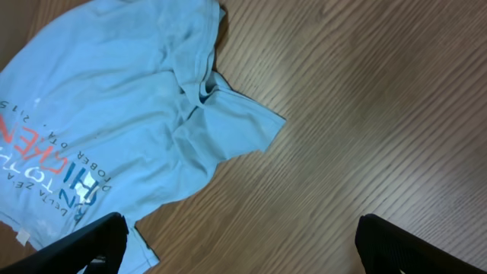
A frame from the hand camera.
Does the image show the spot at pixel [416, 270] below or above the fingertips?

Below

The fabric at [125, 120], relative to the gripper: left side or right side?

Left

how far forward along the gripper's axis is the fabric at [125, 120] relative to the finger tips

Around 0.303 m

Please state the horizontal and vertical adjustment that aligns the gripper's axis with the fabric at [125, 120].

0.191 m left and 0.073 m down

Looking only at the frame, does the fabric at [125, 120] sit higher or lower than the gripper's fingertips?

Higher

